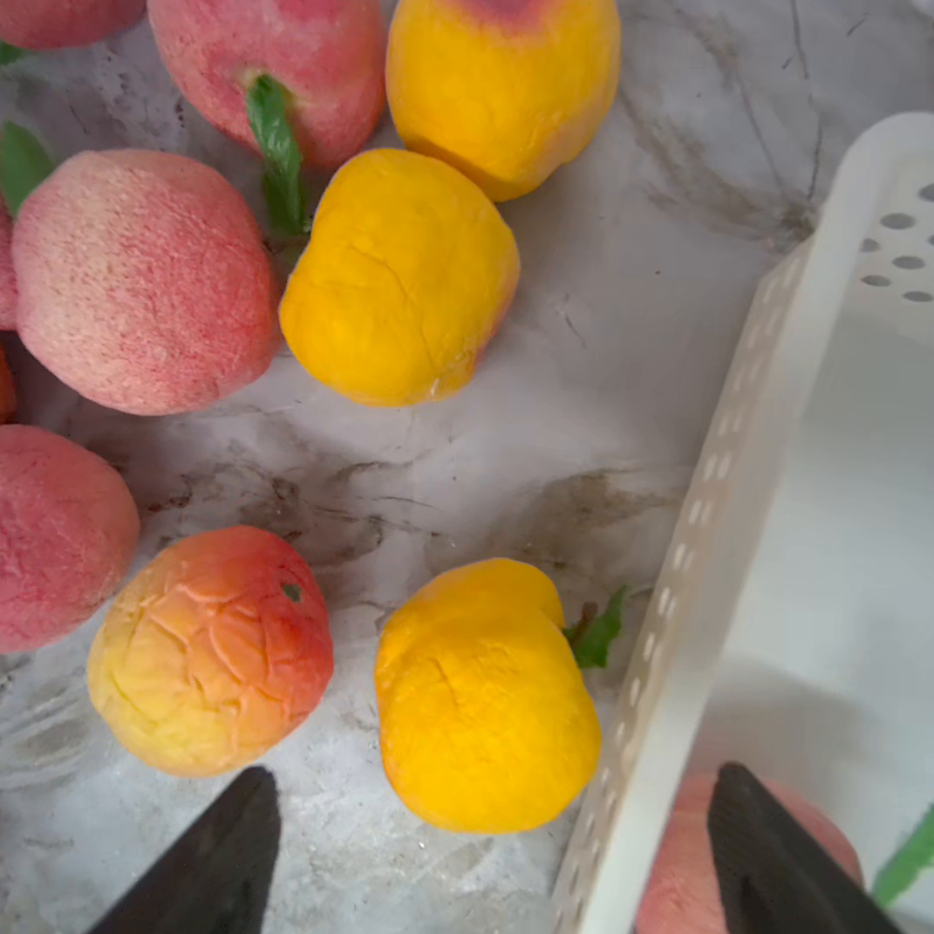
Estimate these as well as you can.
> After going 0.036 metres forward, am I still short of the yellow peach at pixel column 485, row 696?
Yep
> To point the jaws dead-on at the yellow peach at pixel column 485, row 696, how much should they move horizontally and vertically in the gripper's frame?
0.003 metres left / 0.029 metres down
